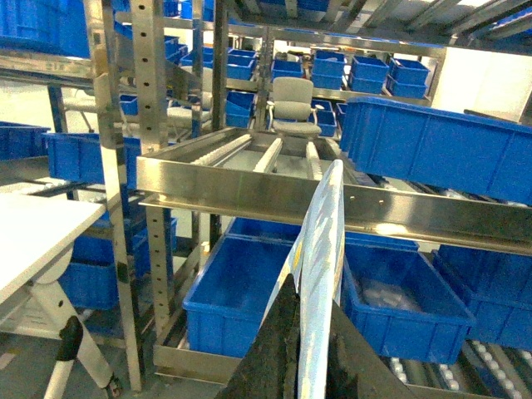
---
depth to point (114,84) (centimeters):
73.2
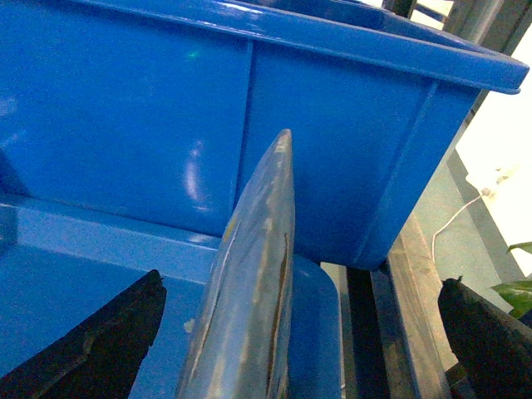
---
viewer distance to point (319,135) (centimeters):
20.3
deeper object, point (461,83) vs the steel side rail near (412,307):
steel side rail near (412,307)
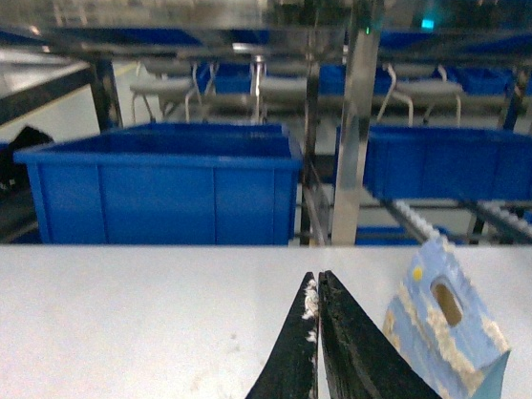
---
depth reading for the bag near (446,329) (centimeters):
29.0
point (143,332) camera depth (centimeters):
45.6
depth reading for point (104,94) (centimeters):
119.9
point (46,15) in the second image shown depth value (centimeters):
17.7
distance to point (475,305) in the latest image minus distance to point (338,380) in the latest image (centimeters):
18.5
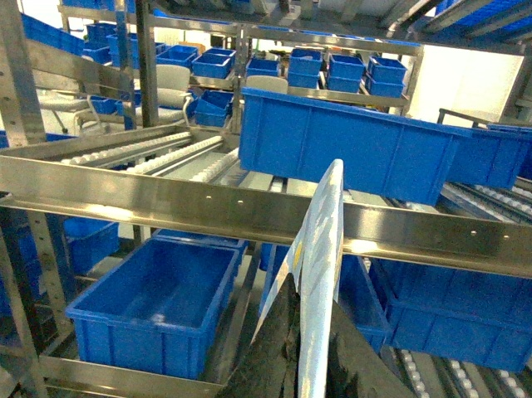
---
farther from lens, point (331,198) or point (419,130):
point (419,130)
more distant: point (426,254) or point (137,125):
point (137,125)
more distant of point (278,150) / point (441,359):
point (441,359)
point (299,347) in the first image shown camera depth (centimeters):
7.6
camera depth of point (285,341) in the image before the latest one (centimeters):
7.4
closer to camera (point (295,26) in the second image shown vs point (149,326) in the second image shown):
point (149,326) in the second image shown
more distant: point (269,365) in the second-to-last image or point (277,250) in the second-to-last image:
point (277,250) in the second-to-last image
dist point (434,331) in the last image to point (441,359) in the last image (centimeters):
14.1
